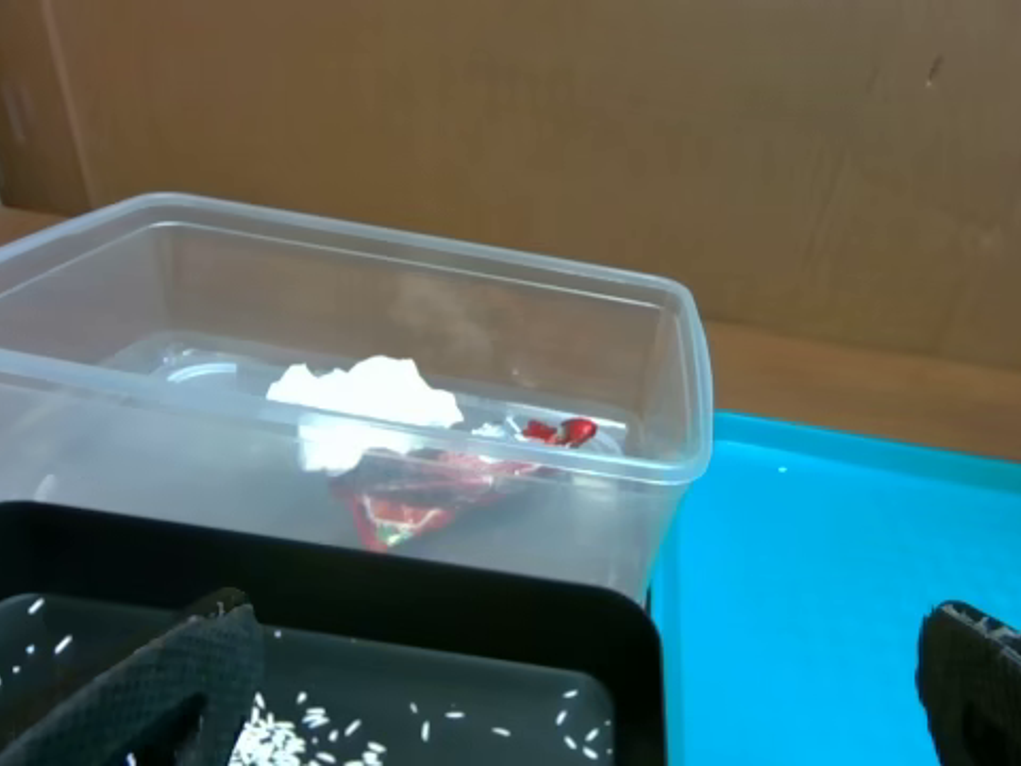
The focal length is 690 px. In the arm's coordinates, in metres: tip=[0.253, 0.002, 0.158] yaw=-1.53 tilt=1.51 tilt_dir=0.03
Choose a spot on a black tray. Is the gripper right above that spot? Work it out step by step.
Black tray: at (413, 641)
Spot straight below the gripper: below the image
Gap right in the image ≈ -0.044 m
Gap up in the image ≈ 0.123 m
Image right, in the arm's axes = (cos(yaw), sin(yaw)) = (cos(-1.53), sin(-1.53)) = (0.041, -0.999)
Image up, in the arm's axes = (-sin(yaw), cos(yaw)) = (0.999, 0.041)
Move = gap right × image right + gap up × image up = -0.044 × (0.041, -0.999) + 0.123 × (0.999, 0.041) = (0.121, 0.049) m
New position = tip + move = (0.253, 0.002) + (0.121, 0.049) = (0.374, 0.051) m
Distance to move = √(0.121² + 0.049²) = 0.131 m
Lined up (within 0.02 m)? 0.131 ≥ 0.02, so no
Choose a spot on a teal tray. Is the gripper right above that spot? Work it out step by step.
Teal tray: at (843, 530)
Spot straight below the gripper: below the image
Gap right in the image ≈ 0.172 m
Gap up in the image ≈ 0.233 m
Image right, in the arm's axes = (cos(yaw), sin(yaw)) = (cos(-1.53), sin(-1.53)) = (0.041, -0.999)
Image up, in the arm's axes = (-sin(yaw), cos(yaw)) = (0.999, 0.041)
Move = gap right × image right + gap up × image up = 0.172 × (0.041, -0.999) + 0.233 × (0.999, 0.041) = (0.240, -0.162) m
New position = tip + move = (0.253, 0.002) + (0.240, -0.162) = (0.493, -0.160) m
Distance to move = √(0.240² + (-0.162)²) = 0.290 m
Lined up (within 0.02 m)? 0.290 ≥ 0.02, so no
